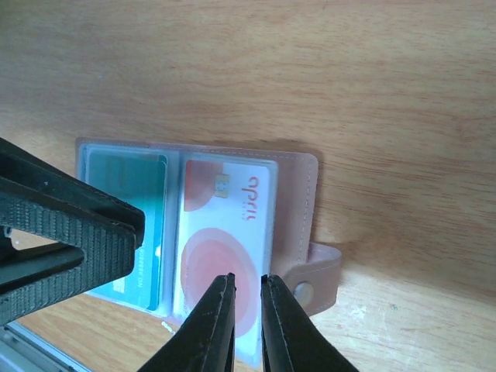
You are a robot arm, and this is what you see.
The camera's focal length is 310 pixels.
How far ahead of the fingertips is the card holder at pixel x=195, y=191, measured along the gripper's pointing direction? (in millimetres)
Around 66 mm forward.
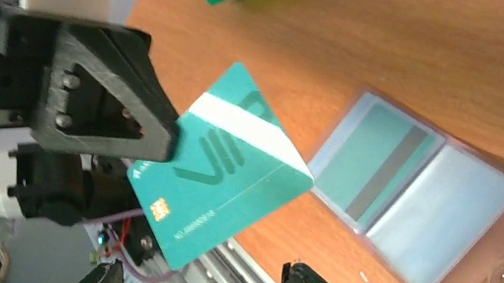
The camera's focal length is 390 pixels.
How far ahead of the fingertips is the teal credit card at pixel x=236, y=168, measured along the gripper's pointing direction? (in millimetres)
Around 57 mm forward.
